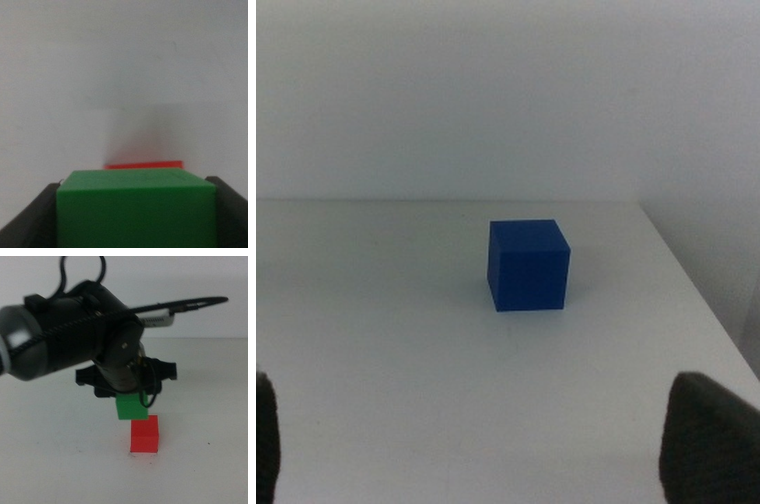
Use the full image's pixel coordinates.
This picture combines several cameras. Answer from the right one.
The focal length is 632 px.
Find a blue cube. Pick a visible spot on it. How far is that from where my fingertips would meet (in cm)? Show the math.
Where the fingertips would meet: at (473, 419), depth ≈ 11.9 cm
Blue cube: at (529, 263), depth ≈ 45.2 cm
Ahead = object depth − fingertip depth = 45.2 − 11.9 = 33.3 cm
Right of the fingertips ≈ 5.9 cm
Down from the fingertips ≈ -2.2 cm
Distance = √(ahead² + right² + down²) = √(33.3² + 5.9² + (-2.2)²) = 33.9 cm
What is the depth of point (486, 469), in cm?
33.7
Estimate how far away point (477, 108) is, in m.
0.614
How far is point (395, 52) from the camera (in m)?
0.587
